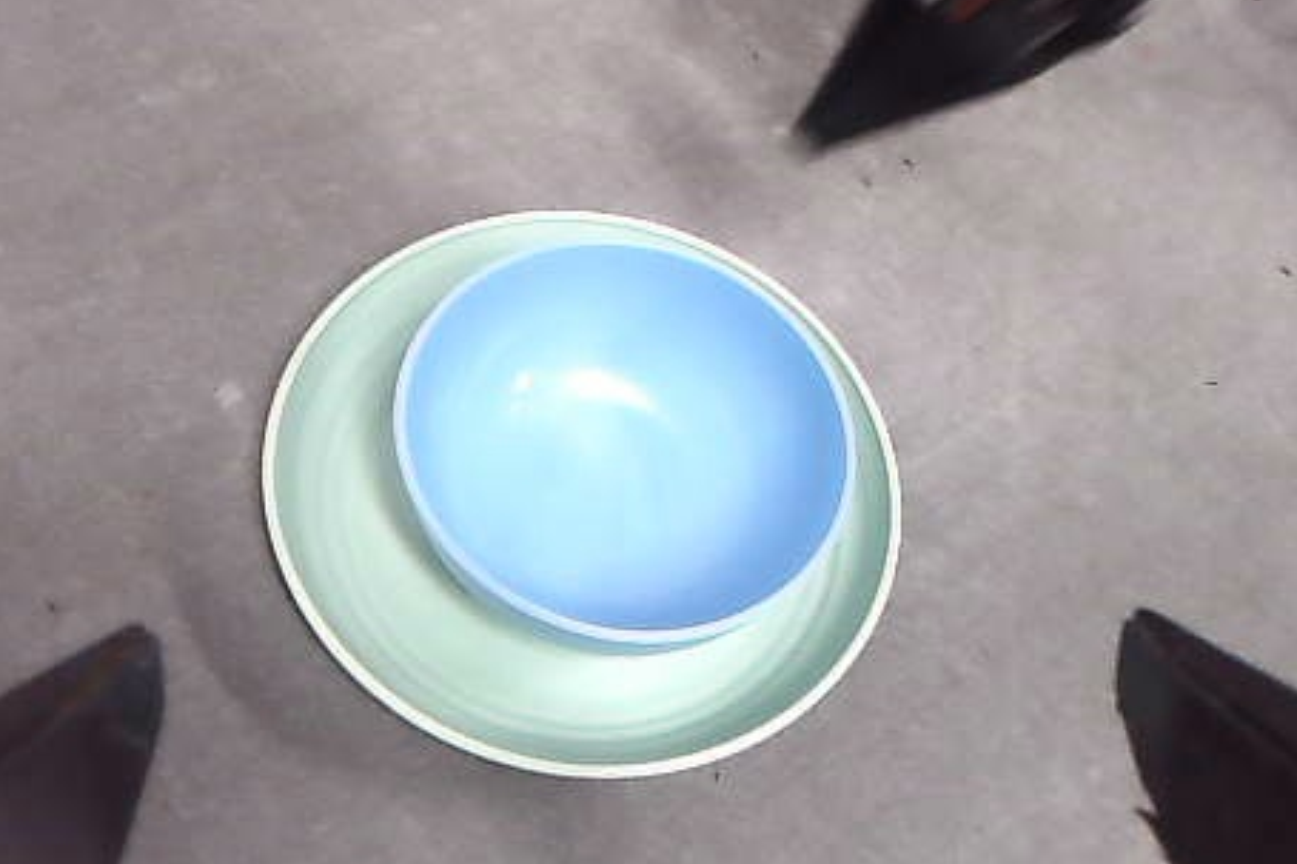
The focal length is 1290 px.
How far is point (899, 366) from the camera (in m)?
0.481
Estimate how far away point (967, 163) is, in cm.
55.0
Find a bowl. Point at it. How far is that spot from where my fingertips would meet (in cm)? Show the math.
Where the fingertips would meet: at (656, 654), depth ≈ 12.3 cm
Bowl: at (619, 432), depth ≈ 43.3 cm
Ahead = object depth − fingertip depth = 43.3 − 12.3 = 31.0 cm
Right of the fingertips ≈ -1.0 cm
Down from the fingertips ≈ 0.0 cm
Distance = √(ahead² + right² + down²) = √(31.0² + (-1.0)² + 0.0²) = 31.0 cm
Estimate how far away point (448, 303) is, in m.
0.401
